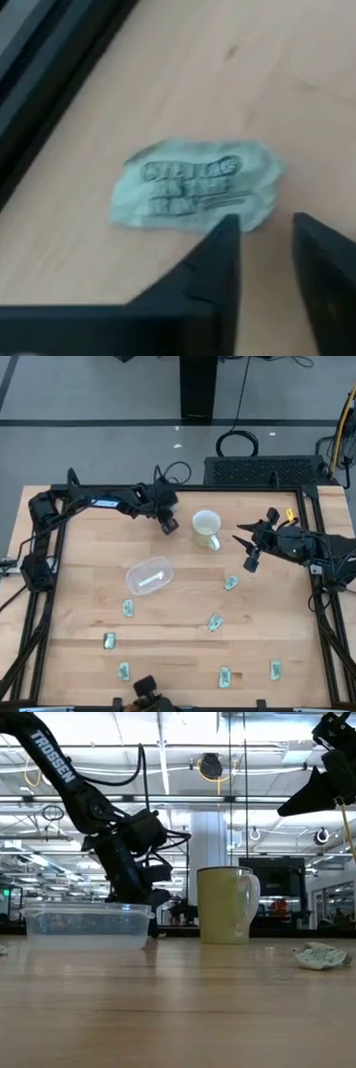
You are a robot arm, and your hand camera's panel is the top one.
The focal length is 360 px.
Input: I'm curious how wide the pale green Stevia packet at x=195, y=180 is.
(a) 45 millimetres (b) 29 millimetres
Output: b
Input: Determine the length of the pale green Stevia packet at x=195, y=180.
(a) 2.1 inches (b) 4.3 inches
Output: a
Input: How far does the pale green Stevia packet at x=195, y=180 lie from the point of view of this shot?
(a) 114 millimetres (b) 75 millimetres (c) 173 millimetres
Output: a
